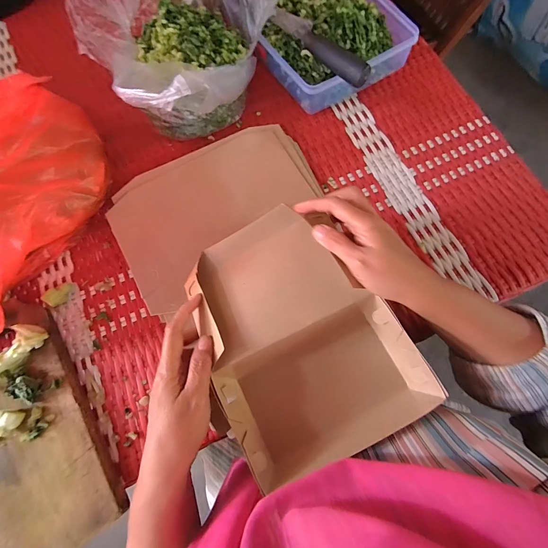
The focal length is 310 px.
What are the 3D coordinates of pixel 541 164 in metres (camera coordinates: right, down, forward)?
(1.226, -0.500, 1.404)

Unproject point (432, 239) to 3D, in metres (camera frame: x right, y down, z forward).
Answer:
(0.205, -0.045, 0.397)

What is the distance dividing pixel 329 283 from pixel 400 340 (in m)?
0.087

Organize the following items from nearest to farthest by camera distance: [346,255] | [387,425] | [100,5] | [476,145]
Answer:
[346,255]
[387,425]
[100,5]
[476,145]

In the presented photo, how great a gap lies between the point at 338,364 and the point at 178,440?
0.172 metres

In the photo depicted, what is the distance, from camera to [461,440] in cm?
25.0

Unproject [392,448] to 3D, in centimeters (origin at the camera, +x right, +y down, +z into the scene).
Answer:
(10.2, 15.1, 26.4)

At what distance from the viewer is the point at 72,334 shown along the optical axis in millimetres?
380

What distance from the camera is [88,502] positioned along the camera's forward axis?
0.305 metres

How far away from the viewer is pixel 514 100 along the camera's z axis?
1.394 metres

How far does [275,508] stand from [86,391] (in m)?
0.251

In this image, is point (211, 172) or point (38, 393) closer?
point (38, 393)

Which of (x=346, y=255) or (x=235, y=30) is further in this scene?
(x=235, y=30)

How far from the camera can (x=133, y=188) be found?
1.375 feet

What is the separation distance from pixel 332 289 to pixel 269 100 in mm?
330

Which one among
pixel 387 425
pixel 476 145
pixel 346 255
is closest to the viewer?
pixel 346 255

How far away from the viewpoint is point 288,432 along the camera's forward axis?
1.003 feet

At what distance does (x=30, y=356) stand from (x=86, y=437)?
11.8 cm

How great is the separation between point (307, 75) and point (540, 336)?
1.381 feet

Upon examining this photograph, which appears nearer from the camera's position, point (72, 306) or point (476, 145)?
point (72, 306)

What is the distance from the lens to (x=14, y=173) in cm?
34.0

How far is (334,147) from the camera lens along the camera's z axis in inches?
17.51

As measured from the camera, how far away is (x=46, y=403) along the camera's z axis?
1.107ft
